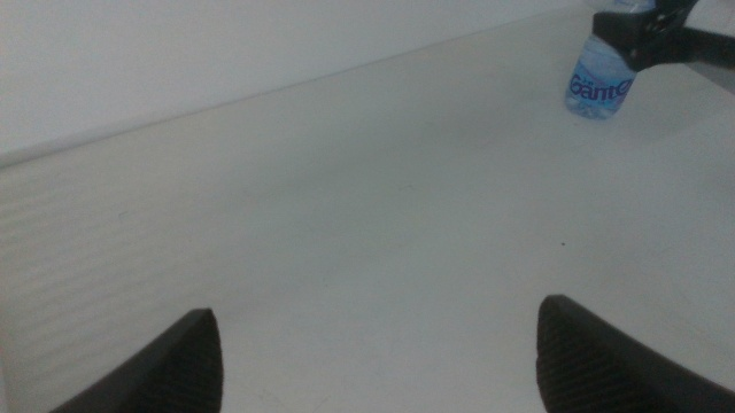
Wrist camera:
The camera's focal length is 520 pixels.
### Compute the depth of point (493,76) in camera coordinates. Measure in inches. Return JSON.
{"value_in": 28.2}

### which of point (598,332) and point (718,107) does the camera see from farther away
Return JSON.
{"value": "point (718,107)"}

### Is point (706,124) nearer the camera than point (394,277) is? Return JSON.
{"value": false}

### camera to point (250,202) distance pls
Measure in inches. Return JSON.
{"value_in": 21.1}

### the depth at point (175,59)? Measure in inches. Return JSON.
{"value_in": 22.0}

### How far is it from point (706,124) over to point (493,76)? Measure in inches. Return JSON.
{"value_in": 10.7}

